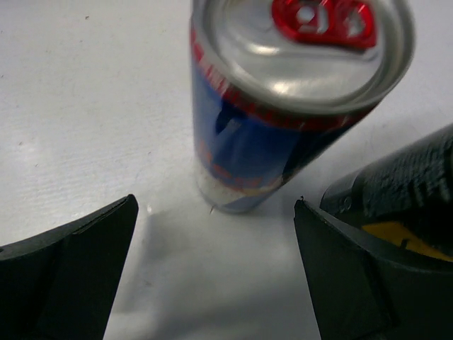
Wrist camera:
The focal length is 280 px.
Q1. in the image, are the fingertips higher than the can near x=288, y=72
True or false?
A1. false

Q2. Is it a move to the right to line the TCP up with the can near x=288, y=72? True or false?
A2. true

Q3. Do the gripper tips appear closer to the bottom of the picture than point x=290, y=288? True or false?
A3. false

